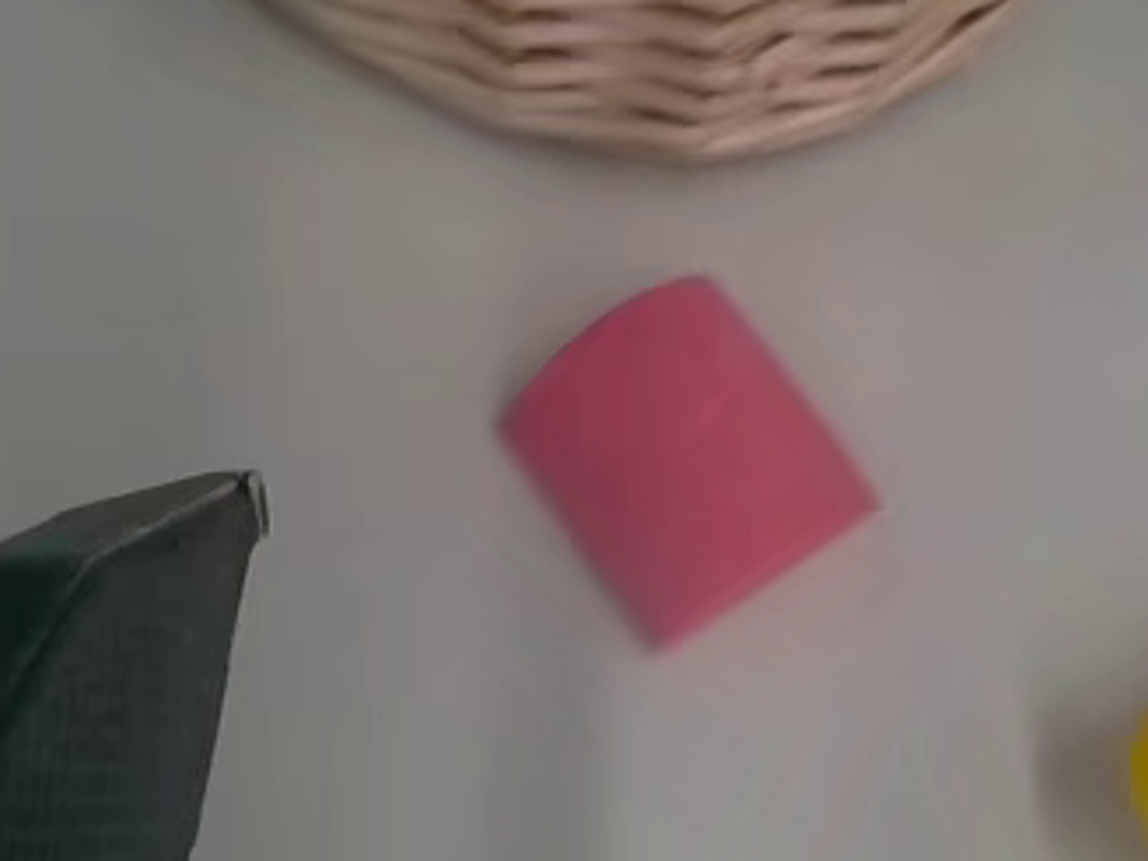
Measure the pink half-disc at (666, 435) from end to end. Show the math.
Actual size ≈ 5.1 cm
Edges: (590, 326), (766, 578)
Apparent size = √((766 - 590)² + (578 - 326)²) = 307 px
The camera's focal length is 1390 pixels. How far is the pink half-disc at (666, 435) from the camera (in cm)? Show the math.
Depth = focal length · actual size / apparent size = 1390 · 5.1 / 307 = 23.1 cm
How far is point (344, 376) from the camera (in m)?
0.235
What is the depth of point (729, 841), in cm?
21.6
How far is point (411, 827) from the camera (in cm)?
20.9
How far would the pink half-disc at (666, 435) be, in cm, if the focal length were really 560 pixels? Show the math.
Depth = focal length · actual size / apparent size = 560 · 5.1 / 307 = 9.3 cm
